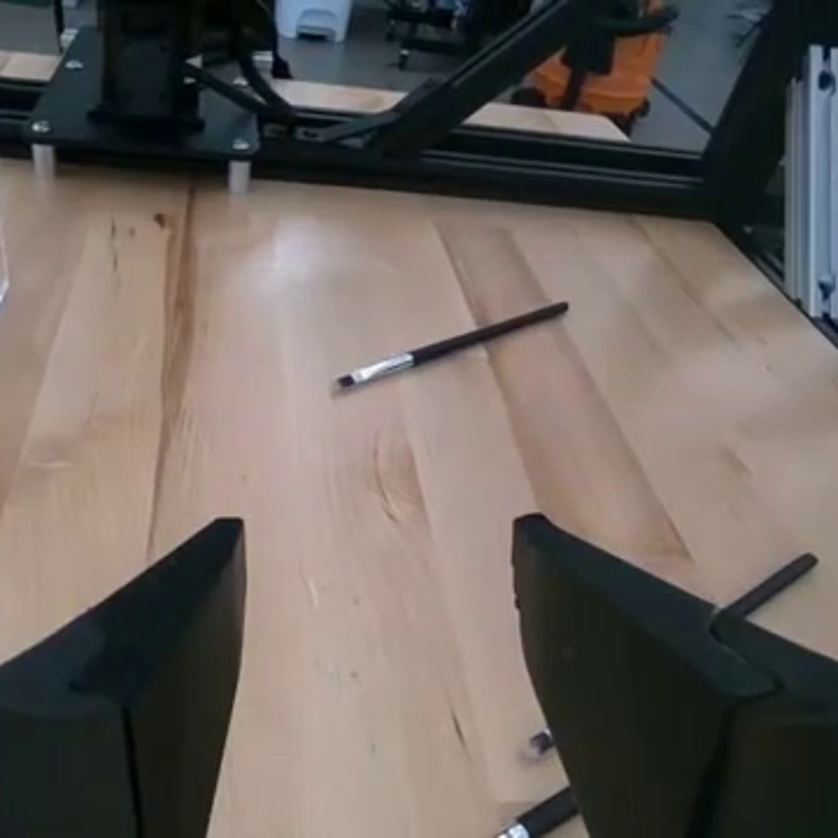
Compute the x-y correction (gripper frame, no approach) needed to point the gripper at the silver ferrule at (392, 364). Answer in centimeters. You'd move 2.2 cm right and 2.9 cm down.
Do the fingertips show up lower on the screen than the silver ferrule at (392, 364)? Yes.
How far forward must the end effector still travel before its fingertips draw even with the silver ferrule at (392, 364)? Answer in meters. Looks like 0.212 m.
